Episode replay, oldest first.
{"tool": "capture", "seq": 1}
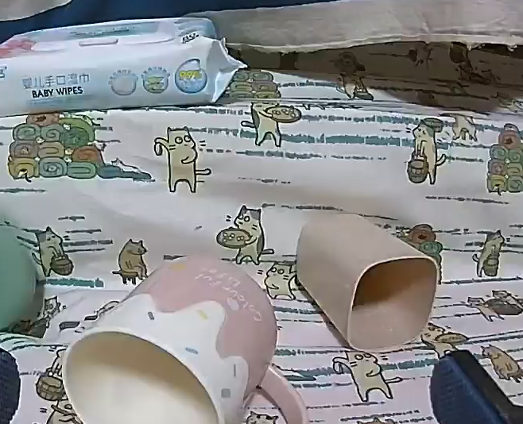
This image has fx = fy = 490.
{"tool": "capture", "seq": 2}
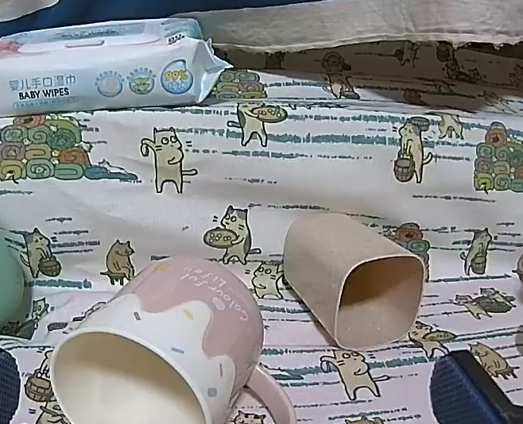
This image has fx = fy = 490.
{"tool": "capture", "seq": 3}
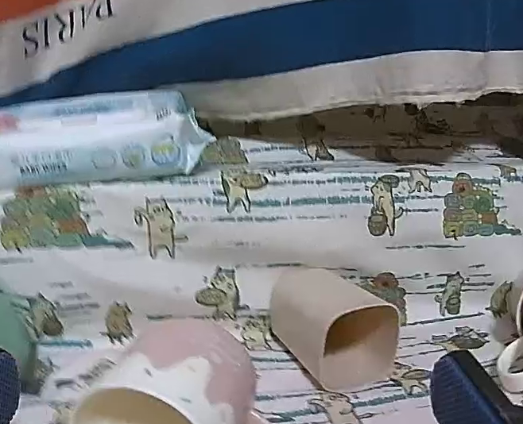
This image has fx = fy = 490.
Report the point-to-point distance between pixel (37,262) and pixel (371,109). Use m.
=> approx. 0.426 m
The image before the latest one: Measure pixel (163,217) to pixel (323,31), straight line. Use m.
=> approx. 0.218 m
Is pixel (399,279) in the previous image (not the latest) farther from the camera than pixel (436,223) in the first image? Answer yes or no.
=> no
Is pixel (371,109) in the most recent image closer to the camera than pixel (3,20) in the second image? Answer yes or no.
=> no
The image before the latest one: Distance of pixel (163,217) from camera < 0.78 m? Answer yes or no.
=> yes
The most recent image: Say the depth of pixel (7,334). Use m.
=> approx. 0.333 m
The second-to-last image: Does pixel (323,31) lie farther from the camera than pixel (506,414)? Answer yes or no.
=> yes
